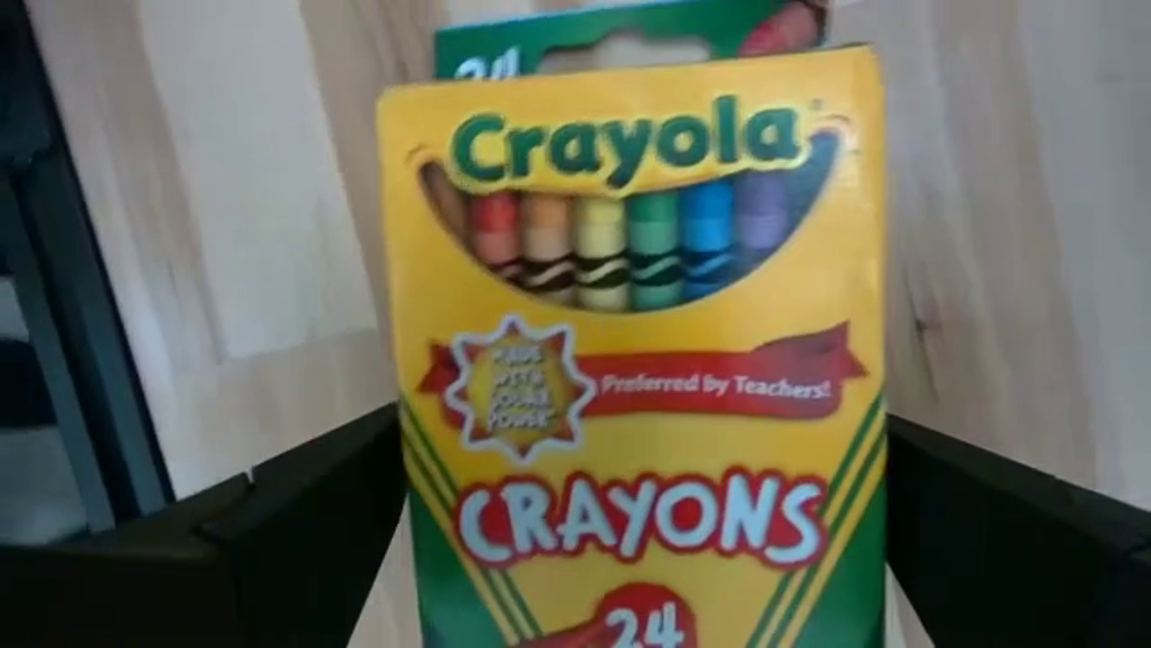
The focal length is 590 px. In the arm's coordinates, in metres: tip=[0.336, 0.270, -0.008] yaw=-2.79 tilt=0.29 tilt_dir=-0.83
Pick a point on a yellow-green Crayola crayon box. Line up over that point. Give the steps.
Yellow-green Crayola crayon box: pixel (639, 342)
Going straight down, the gripper lands at: (631, 426)
Gap right in the image: about 0.002 m
Gap up in the image: about 0.019 m
Image right, in the arm's axes = (cos(yaw), sin(yaw)) = (cos(-2.79), sin(-2.79)) = (-0.939, -0.344)
Image up, in the arm's axes = (-sin(yaw), cos(yaw)) = (0.344, -0.939)
Move = gap right * image right + gap up * image up = 0.002 * (-0.939, -0.344) + 0.019 * (0.344, -0.939) = (0.005, -0.019) m
Target = tip + move = (0.336, 0.270) + (0.005, -0.019) = (0.341, 0.251) m
Distance to move = sqrt(0.005^2 + (-0.019)^2) = 0.01965 m
Lined up before moving (within 0.02 m)? 0.01965 < 0.02, so yes
